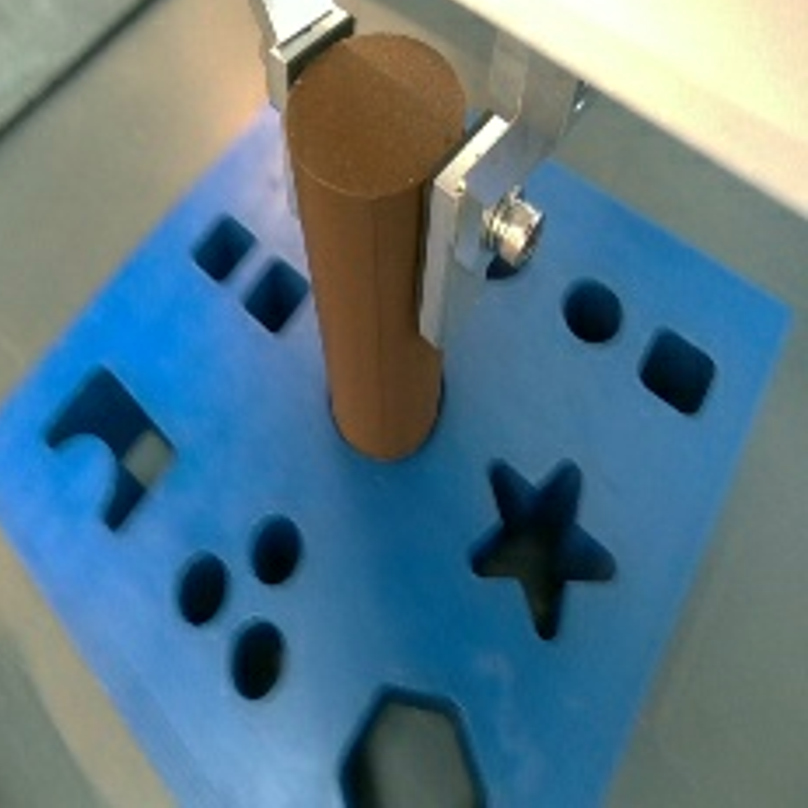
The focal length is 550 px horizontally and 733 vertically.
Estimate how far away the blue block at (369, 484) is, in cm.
19.5
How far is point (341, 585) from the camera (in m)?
0.18
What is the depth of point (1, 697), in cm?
22.4
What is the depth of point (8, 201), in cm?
33.1
